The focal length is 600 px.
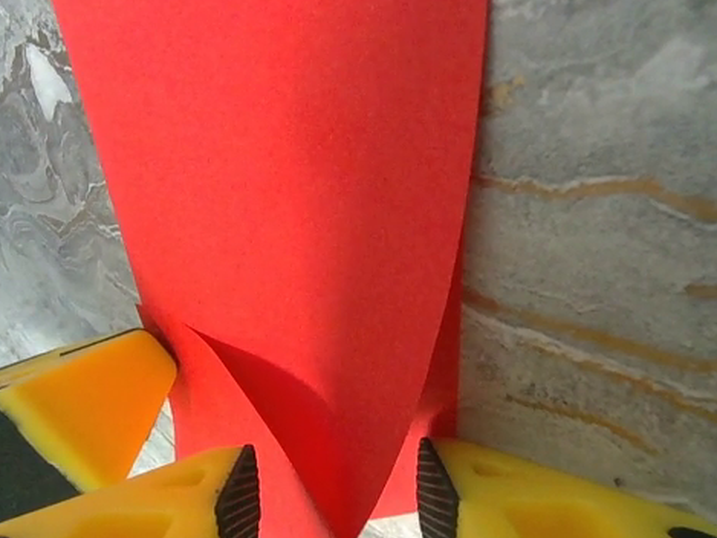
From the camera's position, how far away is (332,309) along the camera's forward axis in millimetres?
93

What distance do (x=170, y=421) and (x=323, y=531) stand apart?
70 mm

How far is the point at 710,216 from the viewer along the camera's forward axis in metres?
0.054

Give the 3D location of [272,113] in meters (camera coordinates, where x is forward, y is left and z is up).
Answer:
(0.085, 0.012, 0.022)

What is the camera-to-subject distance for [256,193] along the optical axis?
0.096m

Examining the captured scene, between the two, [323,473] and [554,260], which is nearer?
[554,260]

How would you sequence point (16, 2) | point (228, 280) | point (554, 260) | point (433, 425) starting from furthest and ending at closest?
point (16, 2) → point (228, 280) → point (433, 425) → point (554, 260)

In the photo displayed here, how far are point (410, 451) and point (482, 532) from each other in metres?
0.031

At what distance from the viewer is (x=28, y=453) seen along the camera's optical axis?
0.120m

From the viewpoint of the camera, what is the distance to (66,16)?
0.378 feet

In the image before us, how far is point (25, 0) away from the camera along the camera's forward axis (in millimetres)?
131

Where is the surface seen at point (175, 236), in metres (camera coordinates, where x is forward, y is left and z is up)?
(0.120, 0.038, 0.007)

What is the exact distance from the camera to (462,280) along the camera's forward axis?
0.077 m

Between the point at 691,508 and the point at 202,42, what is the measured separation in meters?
0.089

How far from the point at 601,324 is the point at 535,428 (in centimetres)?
2.0

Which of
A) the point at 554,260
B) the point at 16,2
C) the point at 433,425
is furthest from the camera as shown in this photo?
the point at 16,2

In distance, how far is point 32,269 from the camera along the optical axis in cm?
21.8

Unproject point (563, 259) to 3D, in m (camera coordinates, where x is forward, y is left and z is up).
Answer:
(0.066, -0.022, 0.001)

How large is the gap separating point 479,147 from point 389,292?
0.025m

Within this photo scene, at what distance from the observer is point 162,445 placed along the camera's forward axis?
7.59 inches

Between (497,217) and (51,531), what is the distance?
0.061 m

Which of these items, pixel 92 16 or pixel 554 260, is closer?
pixel 554 260

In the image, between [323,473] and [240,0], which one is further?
[323,473]
